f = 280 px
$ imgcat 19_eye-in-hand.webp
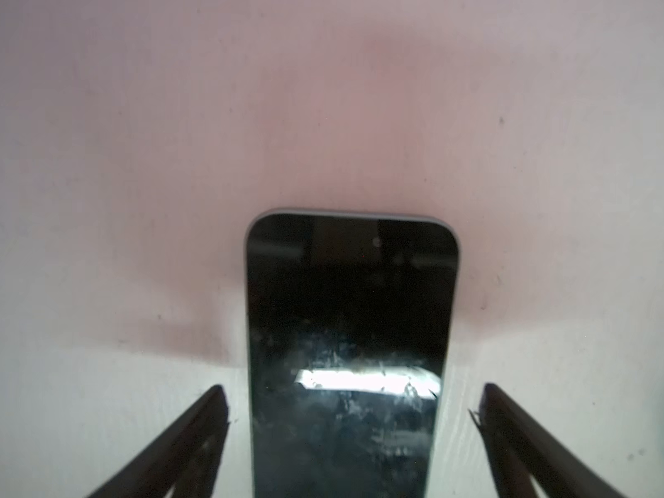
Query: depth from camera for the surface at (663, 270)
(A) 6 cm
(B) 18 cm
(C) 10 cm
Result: C
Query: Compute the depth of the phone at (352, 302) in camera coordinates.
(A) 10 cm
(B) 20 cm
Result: A
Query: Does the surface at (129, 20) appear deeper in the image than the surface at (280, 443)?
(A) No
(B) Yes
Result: A
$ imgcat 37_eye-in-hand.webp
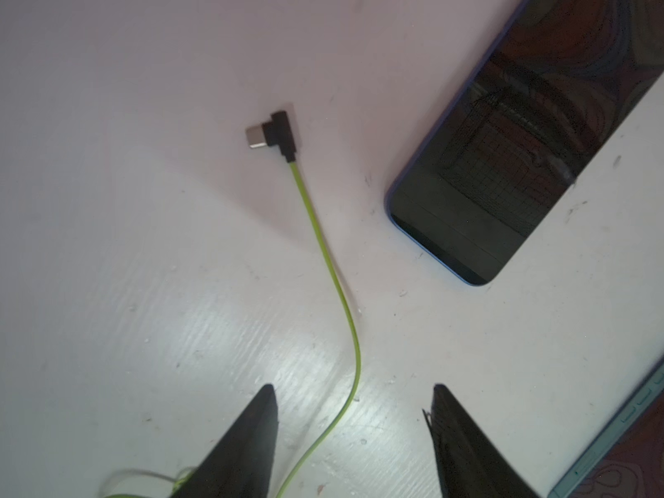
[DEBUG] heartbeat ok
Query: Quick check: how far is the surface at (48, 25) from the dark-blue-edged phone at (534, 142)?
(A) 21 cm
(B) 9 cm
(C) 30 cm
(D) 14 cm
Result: A
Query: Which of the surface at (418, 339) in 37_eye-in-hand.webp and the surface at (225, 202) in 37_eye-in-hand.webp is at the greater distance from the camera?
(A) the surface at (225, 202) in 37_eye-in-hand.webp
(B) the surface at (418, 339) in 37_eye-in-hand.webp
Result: B
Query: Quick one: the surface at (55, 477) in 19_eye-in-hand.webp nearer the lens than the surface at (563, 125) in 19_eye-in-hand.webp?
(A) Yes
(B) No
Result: B
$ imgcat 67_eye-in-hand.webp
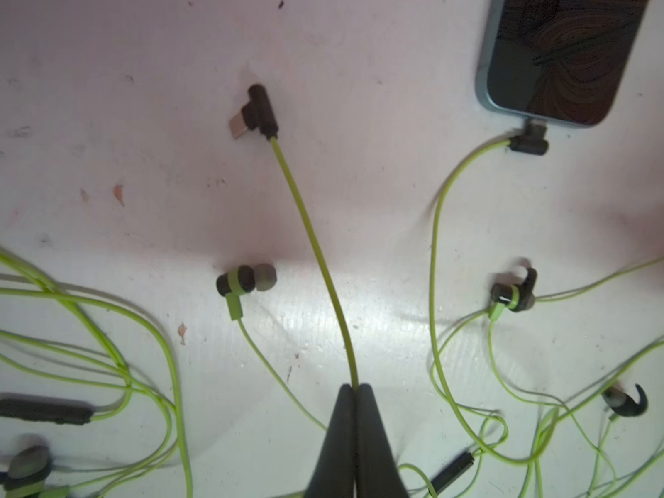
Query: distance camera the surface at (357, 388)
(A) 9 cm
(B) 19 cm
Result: A
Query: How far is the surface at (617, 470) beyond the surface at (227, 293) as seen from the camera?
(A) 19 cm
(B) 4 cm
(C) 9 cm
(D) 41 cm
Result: C
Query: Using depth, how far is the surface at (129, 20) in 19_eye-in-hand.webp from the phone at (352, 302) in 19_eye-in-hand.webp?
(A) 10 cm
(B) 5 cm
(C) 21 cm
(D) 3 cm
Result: A
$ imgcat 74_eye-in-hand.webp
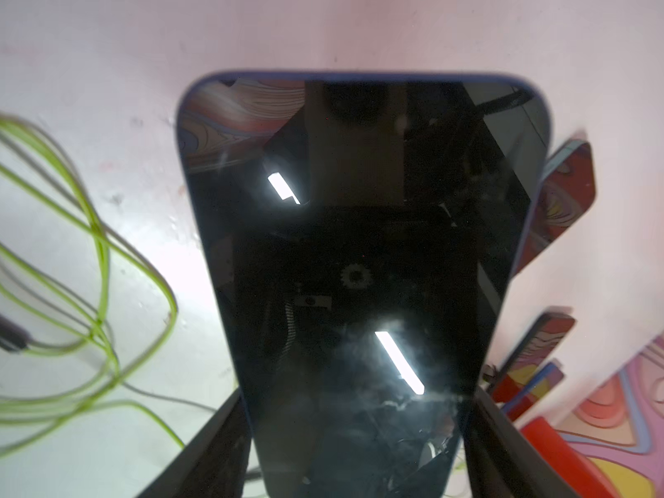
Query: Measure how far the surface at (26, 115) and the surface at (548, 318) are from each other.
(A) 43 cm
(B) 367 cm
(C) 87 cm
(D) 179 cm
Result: A
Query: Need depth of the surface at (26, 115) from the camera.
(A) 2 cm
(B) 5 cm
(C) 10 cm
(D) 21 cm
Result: C
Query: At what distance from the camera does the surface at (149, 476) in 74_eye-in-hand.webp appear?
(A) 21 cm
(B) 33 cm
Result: A
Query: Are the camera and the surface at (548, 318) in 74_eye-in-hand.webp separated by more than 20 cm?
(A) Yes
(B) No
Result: A
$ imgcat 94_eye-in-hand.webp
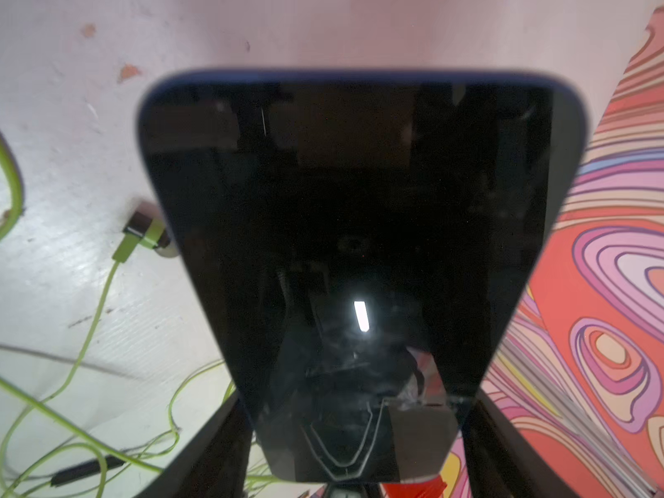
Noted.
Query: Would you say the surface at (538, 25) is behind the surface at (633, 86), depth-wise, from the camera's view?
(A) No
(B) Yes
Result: A
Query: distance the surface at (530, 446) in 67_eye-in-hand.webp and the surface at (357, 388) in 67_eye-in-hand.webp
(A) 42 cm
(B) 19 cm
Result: B
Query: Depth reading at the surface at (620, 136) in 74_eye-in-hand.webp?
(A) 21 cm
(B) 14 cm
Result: A
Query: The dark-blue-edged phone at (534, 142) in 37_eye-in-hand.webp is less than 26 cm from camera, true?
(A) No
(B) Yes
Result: B
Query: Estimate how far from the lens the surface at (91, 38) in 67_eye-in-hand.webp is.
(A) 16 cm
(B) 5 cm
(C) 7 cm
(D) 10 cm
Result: D
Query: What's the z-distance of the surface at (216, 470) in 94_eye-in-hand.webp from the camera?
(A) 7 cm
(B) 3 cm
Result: A
